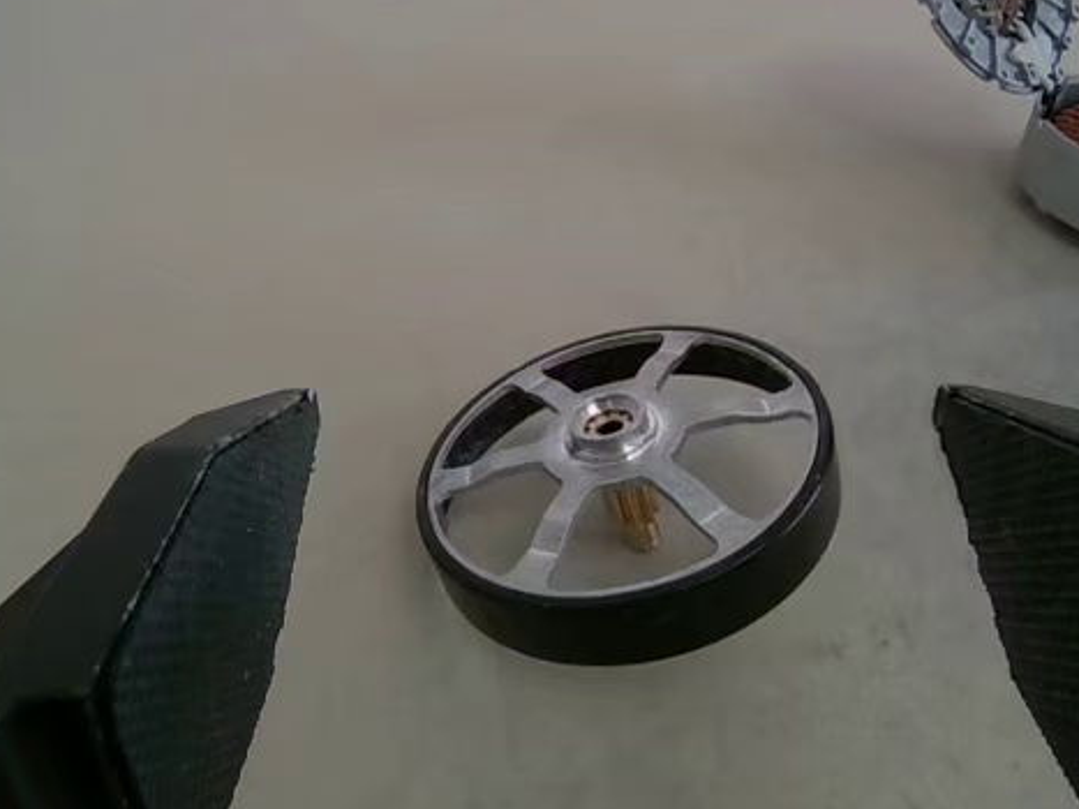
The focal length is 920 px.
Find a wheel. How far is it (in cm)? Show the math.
Pixel: (613, 431)
Opposite edges: (434, 562), (833, 429)
Size in pixels = sqrt((833 - 434)**2 + (562 - 429)**2) = 421 px
Actual size ~ 7.5 cm
Depth = focal length * actual size / size in pixels = 920 * 7.5 / 421 = 16.4 cm
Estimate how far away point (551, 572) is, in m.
0.157
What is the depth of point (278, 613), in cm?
8.7
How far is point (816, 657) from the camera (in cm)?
16.4
